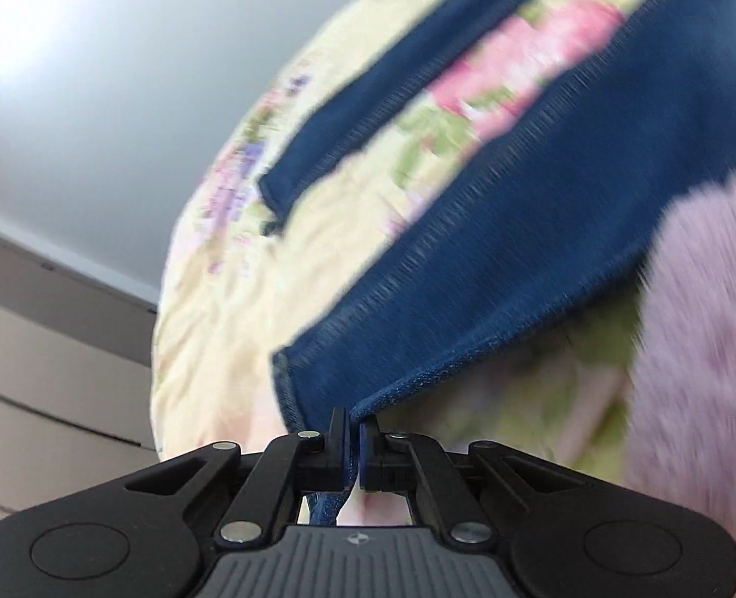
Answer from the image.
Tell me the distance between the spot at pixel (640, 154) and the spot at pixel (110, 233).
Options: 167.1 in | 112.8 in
112.8 in
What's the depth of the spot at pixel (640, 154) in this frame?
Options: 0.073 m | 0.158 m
0.158 m
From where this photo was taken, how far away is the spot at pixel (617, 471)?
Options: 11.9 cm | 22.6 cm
11.9 cm
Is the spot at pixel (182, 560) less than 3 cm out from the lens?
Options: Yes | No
No
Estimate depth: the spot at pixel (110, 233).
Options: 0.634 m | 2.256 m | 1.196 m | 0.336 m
2.256 m
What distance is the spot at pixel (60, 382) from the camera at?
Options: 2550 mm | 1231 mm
1231 mm
